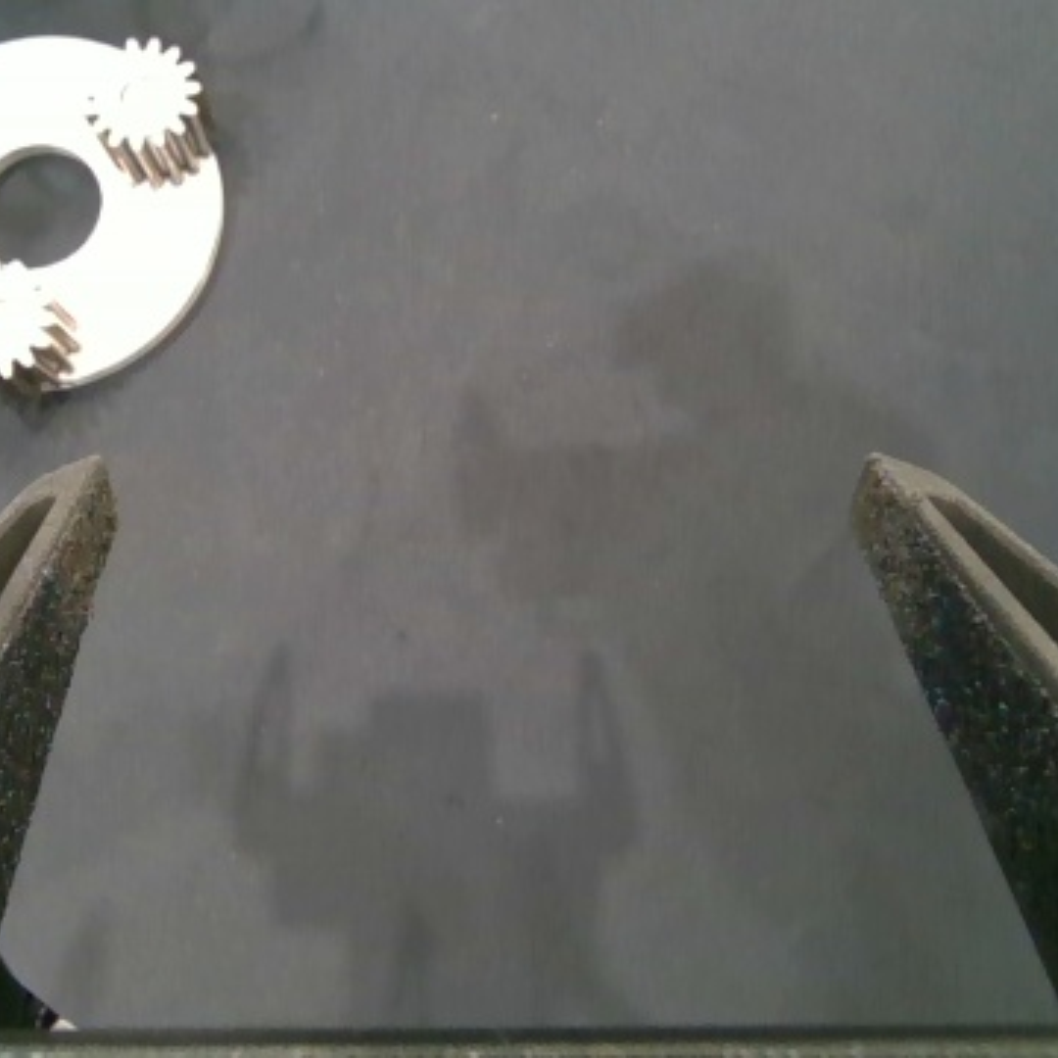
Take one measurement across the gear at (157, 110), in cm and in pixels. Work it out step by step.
Actual size ≈ 3.9 cm
Edges: (91, 121), (199, 104)
Size in pixels = √((199 − 91)² + (121 − 104)²) = 109 px
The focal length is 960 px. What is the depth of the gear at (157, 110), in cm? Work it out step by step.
Depth = focal length × actual size / size in pixels = 960 × 3.9 / 109 = 34.3 cm
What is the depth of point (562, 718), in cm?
32.7
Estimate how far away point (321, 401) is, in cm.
34.6
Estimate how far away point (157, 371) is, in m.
0.35
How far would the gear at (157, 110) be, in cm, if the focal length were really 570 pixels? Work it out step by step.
Depth = focal length × actual size / size in pixels = 570 × 3.9 / 109 = 20.4 cm
